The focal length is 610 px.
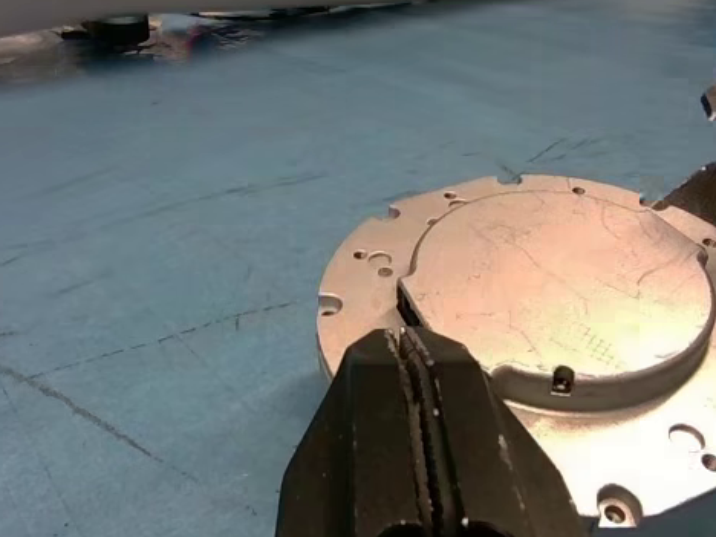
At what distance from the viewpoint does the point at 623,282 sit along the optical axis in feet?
0.389

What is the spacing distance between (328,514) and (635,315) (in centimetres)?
7.5

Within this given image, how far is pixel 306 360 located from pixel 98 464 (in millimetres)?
58

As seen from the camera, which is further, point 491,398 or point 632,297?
point 632,297

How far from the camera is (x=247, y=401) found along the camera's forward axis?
0.152 m

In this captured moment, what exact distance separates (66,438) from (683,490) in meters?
0.130

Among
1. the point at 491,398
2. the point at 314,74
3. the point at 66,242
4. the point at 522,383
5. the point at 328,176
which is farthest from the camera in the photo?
the point at 314,74

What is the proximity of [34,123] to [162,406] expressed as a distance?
0.262 m

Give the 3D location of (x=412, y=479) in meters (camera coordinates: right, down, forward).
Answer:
(0.006, 0.023, 0.063)

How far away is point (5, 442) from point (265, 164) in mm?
177

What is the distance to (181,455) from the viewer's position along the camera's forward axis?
13.6 cm

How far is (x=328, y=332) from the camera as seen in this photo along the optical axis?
119mm

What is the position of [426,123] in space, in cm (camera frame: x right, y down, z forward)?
(3.7, -7.8, 33.3)

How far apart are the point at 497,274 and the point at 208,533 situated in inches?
3.10

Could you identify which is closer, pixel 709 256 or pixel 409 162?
pixel 709 256

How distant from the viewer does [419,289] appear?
119 millimetres

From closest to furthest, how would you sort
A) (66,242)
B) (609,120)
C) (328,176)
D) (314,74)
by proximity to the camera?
(66,242) → (328,176) → (609,120) → (314,74)

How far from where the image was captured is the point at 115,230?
0.232 metres

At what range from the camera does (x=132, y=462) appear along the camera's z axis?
0.135 m

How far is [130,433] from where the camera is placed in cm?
14.2

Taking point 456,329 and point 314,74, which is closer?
point 456,329

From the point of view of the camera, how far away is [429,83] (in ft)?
1.312

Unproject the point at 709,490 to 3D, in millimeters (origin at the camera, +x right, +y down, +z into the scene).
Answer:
(52, 33, 89)
